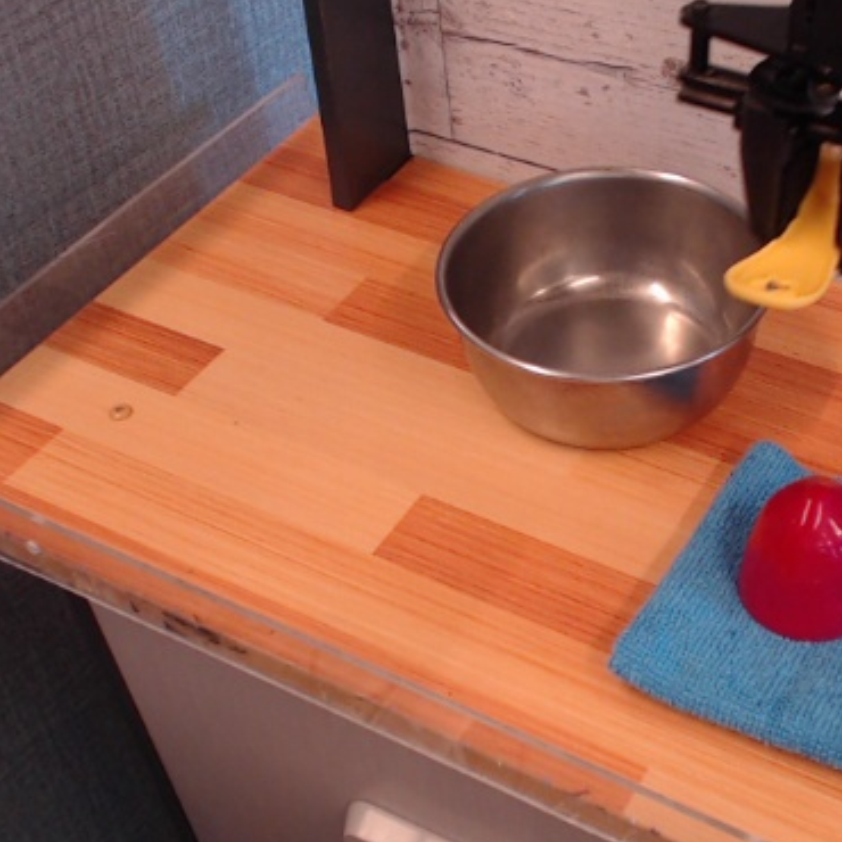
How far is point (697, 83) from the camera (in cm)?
41.5
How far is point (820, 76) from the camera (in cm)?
38.1
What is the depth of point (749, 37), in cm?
39.2
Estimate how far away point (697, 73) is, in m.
0.412
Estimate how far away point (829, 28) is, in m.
0.373
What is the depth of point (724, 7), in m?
0.404
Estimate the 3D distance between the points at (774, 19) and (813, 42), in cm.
2.6
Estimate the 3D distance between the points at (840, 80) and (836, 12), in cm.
1.9
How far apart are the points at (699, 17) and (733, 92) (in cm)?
2.4
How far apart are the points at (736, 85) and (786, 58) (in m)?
0.025
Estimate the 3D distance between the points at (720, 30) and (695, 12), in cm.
1.2
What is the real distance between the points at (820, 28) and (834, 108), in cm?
3.0
